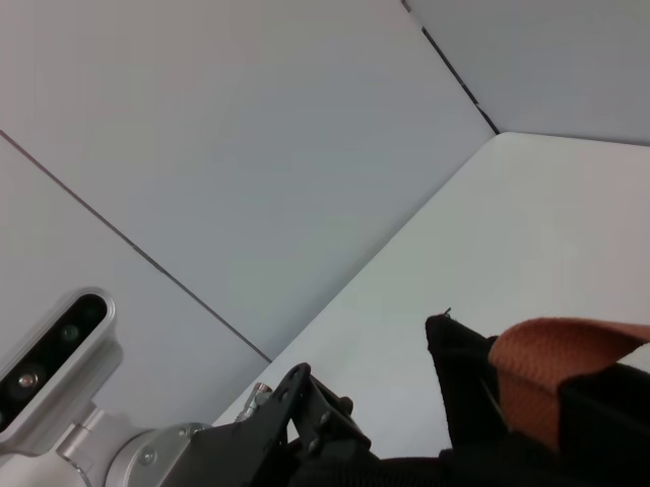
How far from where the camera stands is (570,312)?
0.48m

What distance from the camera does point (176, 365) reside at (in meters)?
0.73

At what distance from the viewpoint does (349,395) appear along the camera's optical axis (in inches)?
22.97

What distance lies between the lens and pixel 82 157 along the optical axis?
63.2cm

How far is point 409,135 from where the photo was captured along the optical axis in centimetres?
75.6

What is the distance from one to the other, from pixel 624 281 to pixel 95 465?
0.38 m

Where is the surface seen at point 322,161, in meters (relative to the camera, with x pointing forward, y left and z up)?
(0.725, 0.011, 0.099)

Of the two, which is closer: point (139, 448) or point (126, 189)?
point (139, 448)

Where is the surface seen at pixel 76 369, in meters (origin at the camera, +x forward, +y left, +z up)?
(0.307, 0.126, -0.062)

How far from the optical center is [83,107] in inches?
24.42

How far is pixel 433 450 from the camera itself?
471 mm

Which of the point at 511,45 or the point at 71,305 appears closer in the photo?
the point at 71,305

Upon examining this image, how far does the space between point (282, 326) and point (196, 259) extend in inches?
5.47

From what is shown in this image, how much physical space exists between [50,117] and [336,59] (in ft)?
1.01

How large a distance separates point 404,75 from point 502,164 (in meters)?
0.16

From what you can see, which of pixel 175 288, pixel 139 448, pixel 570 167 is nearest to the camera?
pixel 139 448

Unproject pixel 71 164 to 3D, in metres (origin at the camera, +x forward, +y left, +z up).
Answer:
(0.630, 0.265, 0.082)

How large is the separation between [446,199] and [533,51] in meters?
0.20

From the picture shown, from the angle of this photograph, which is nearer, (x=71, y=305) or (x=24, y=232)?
(x=71, y=305)

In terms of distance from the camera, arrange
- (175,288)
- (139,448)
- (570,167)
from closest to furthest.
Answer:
(139,448) → (570,167) → (175,288)

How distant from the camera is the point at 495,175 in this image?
69.8 cm

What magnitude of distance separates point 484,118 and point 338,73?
20.4 cm

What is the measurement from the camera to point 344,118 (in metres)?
0.72
